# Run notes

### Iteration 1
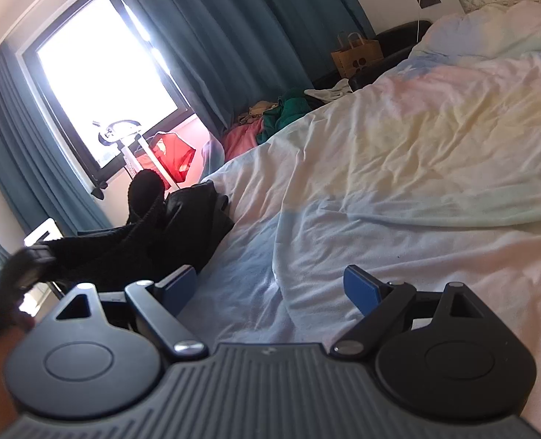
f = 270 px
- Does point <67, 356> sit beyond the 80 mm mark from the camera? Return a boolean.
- False
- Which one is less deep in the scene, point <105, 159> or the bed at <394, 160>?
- The bed at <394, 160>, I think.
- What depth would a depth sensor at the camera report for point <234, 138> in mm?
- It's about 1445 mm away.

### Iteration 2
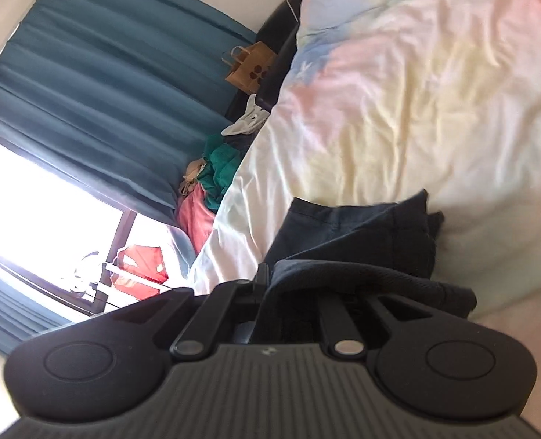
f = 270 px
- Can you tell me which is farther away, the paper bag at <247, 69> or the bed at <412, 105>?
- Probably the paper bag.

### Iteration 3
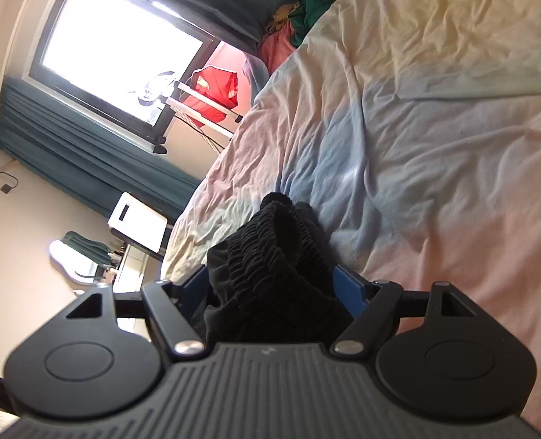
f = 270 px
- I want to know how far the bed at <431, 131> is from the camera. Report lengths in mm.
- Approximately 229 mm.
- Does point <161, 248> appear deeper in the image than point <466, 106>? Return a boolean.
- True
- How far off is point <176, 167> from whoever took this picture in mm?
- Roughly 1946 mm from the viewpoint.
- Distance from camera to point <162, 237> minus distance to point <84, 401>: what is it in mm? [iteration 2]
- By about 1429 mm.
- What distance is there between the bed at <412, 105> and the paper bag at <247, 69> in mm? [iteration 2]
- They're about 1352 mm apart.
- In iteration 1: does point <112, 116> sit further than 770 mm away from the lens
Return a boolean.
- True
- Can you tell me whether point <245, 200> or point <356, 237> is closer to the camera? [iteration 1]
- Point <356, 237> is closest.
